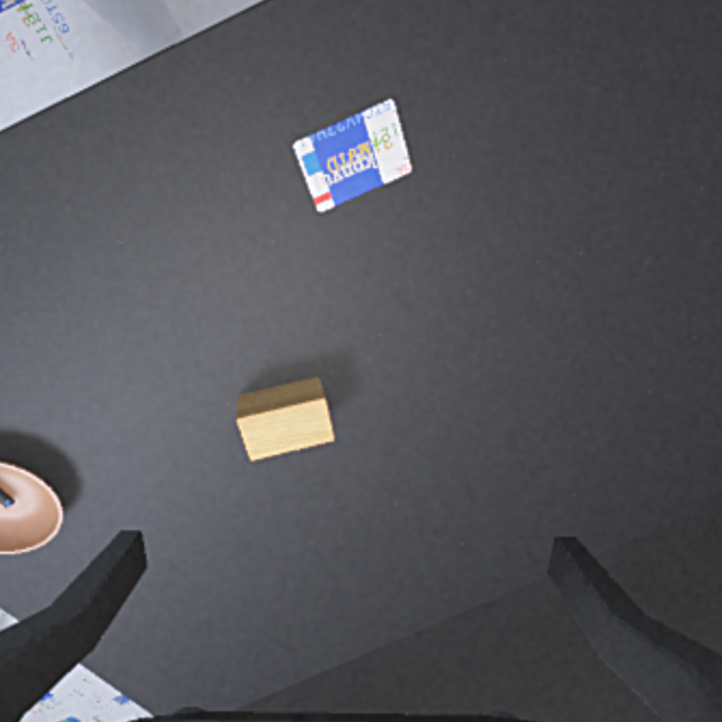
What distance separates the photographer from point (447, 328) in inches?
18.81

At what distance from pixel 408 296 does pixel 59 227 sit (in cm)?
30.0

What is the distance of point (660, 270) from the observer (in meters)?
0.51

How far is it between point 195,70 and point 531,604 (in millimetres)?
797

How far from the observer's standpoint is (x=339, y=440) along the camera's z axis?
19.79 inches

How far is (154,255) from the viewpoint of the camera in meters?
0.39

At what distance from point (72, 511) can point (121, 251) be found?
0.947 feet

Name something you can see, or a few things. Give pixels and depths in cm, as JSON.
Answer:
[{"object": "block", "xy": [283, 419], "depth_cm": 42.2}, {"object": "card", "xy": [354, 156], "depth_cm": 39.8}]

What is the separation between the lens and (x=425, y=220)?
432 millimetres

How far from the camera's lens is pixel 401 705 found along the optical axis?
628mm

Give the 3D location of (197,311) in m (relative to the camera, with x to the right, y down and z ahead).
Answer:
(-0.150, -0.040, 0.417)

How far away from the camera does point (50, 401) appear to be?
1.372 ft

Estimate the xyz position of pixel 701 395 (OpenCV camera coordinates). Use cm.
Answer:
(43.2, 5.1, 59.1)

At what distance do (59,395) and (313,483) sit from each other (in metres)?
0.27

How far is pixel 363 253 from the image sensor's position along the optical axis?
430 mm
